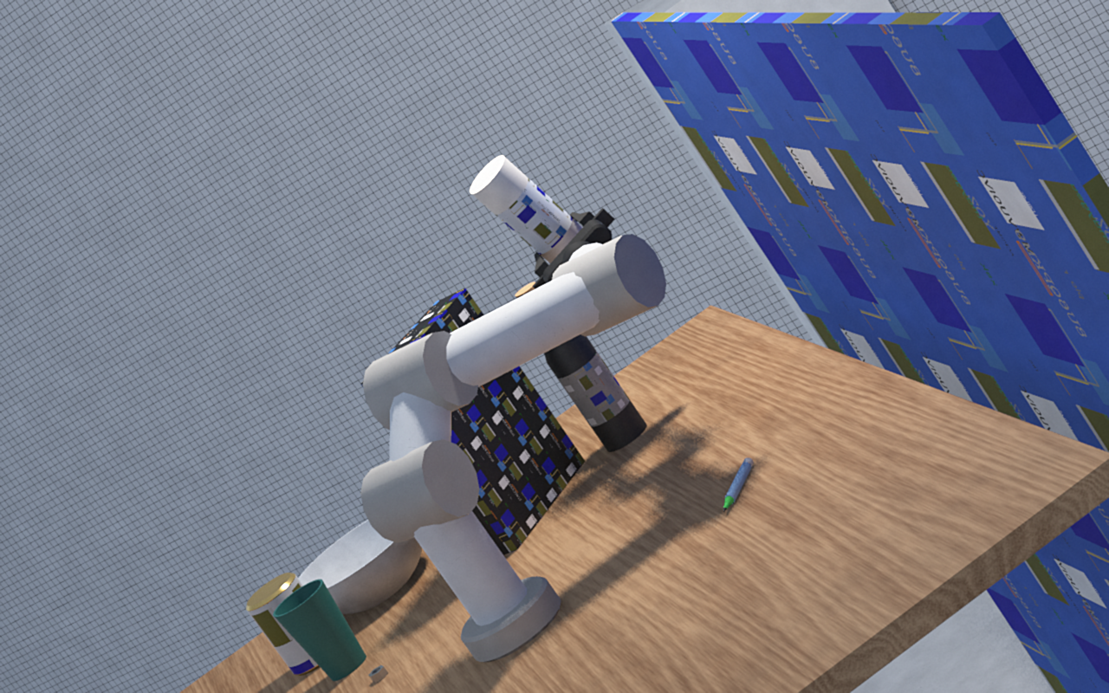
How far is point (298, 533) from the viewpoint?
21.183 ft

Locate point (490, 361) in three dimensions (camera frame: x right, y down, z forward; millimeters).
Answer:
(-71, 17, 3083)

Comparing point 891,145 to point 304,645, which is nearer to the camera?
point 891,145

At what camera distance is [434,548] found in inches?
119.13

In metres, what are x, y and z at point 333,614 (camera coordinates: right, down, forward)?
(-0.263, 0.320, 3.309)

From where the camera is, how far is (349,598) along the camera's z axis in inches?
136.05

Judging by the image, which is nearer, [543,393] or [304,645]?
[304,645]

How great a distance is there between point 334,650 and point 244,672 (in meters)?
0.33

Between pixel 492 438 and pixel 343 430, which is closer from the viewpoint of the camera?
pixel 492 438

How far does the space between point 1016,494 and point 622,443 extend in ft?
3.13

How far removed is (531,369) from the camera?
237.70 inches

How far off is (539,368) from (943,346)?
280.0 centimetres

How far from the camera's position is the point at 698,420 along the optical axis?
3369mm

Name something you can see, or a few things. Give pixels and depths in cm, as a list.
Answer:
- marker (738,482): 304.7 cm
- bowl (371,577): 344.4 cm

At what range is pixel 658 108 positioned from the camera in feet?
18.53

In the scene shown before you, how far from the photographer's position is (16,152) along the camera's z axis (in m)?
6.22

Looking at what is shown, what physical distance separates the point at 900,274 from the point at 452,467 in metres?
0.60

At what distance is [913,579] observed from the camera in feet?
8.33
